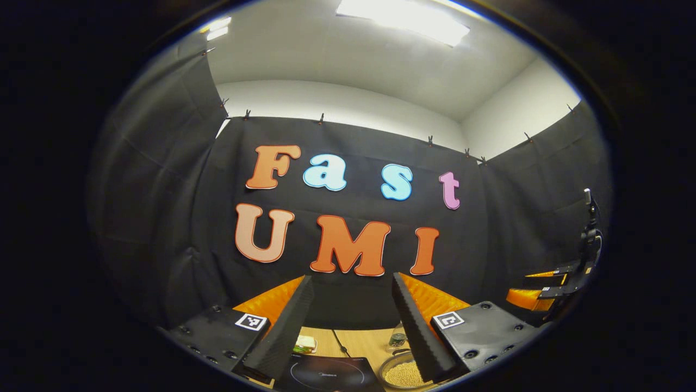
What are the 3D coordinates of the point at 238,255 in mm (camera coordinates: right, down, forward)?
(-517, 313, 650)

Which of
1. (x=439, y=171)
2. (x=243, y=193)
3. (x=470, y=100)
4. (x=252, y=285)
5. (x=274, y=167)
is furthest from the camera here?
(x=470, y=100)

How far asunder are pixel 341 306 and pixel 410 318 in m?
0.744

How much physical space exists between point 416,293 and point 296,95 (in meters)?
3.158

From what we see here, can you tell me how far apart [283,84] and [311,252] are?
3330 mm

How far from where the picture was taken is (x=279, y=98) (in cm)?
228.6

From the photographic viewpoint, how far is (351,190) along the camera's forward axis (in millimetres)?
901

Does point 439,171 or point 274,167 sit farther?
point 439,171

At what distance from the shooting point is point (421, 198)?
94.9cm

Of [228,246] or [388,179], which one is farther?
[388,179]

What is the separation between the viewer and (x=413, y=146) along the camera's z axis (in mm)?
1184

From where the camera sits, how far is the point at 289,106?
225.3cm

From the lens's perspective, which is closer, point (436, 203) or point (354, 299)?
point (354, 299)

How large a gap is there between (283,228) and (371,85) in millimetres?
3112

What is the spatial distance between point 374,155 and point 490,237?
3.496ft

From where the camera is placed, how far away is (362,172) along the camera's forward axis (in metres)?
0.974

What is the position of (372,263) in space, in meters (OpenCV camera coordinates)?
(0.109, 0.338, 0.719)

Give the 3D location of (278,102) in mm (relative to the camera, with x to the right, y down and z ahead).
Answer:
(-1148, -1774, 2259)

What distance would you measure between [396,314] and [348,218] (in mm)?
626

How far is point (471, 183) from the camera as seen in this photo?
1.101 meters

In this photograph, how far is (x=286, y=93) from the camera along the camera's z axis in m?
2.328

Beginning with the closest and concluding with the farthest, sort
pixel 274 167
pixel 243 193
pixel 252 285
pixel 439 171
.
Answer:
pixel 252 285
pixel 243 193
pixel 274 167
pixel 439 171

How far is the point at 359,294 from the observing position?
0.668m
